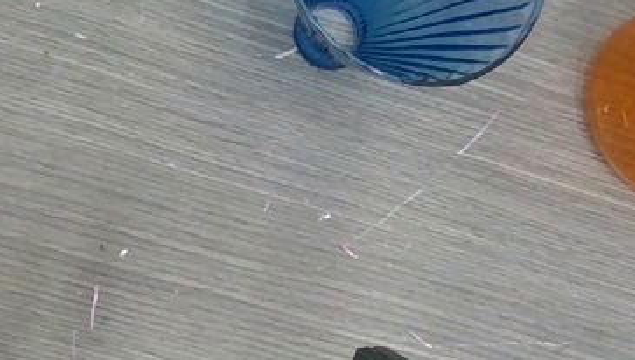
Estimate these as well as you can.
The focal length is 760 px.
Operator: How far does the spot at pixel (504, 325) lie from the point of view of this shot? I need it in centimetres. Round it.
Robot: 35
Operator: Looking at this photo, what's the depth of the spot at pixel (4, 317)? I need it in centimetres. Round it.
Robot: 27
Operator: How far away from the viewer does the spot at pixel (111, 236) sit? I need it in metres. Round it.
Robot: 0.30
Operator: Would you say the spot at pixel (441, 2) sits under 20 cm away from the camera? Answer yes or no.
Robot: No
